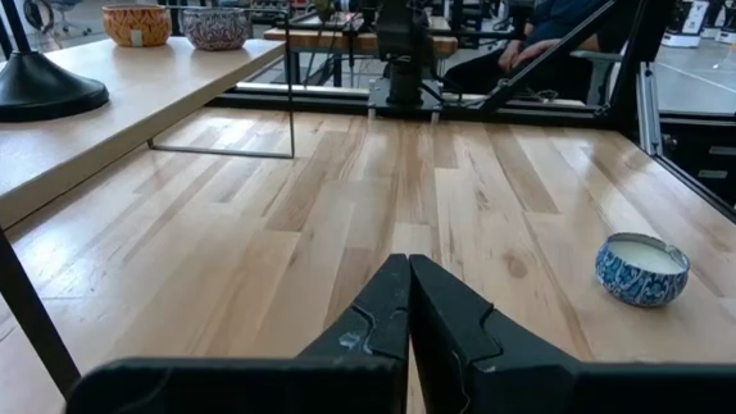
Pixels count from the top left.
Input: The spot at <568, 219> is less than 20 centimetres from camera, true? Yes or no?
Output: No
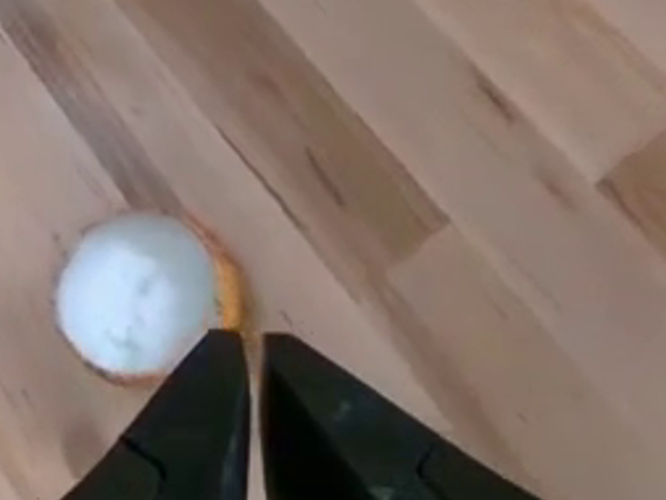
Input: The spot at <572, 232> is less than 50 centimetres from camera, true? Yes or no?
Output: Yes
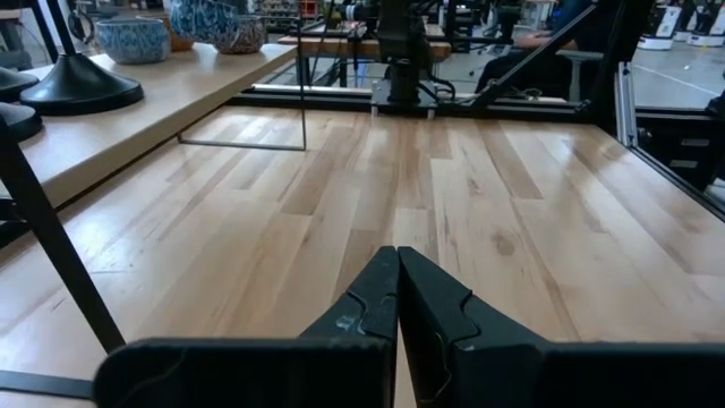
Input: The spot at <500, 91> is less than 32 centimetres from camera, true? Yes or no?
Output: No
